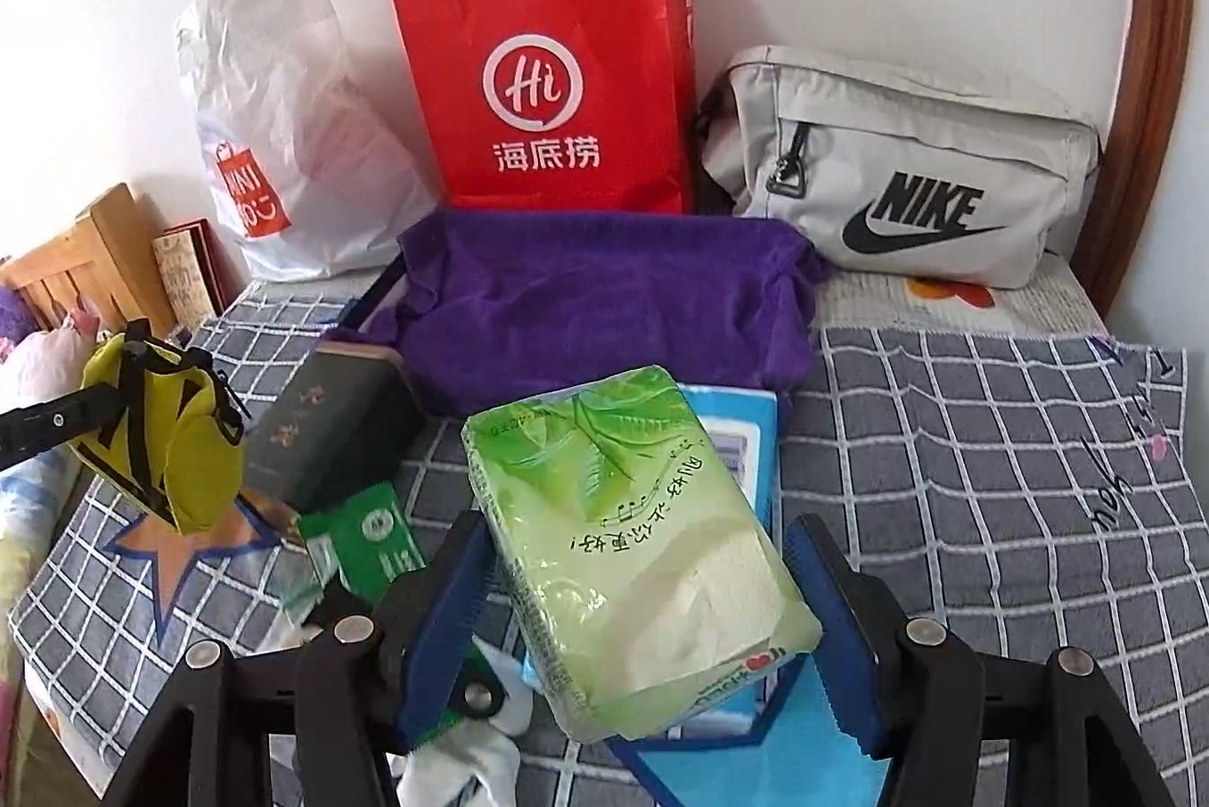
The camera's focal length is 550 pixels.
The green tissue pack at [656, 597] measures 5.1 centimetres across.
